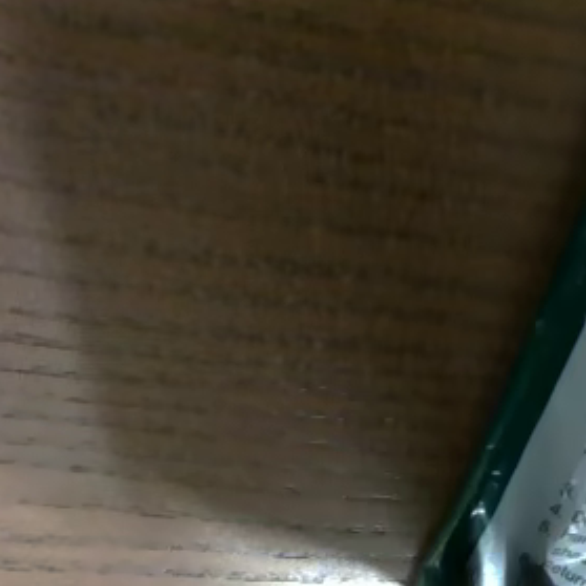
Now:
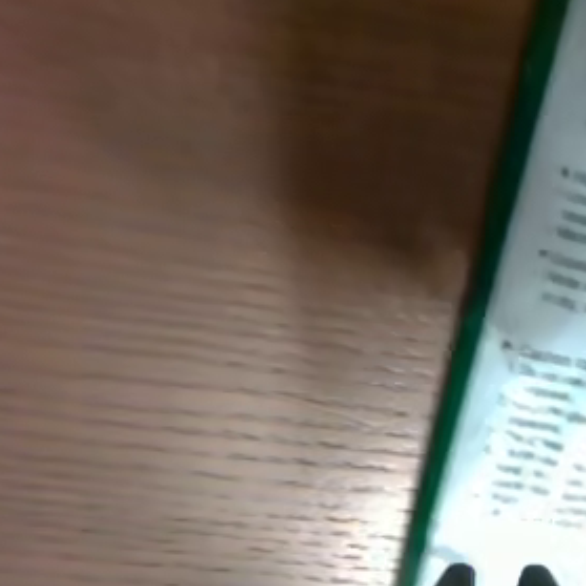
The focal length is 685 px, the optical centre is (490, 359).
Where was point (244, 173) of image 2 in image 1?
out of view
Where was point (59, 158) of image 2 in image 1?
out of view
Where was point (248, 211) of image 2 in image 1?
out of view
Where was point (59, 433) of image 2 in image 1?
out of view
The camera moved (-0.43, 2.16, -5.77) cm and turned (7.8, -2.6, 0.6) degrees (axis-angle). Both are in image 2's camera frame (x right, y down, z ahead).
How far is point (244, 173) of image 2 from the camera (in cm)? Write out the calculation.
Match in image 1: out of view, so can't triangulate
Depth by eye ≈ 12.5 cm
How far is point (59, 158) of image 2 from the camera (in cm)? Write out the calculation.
Match in image 1: out of view, so can't triangulate
Depth by eye ≈ 12.1 cm
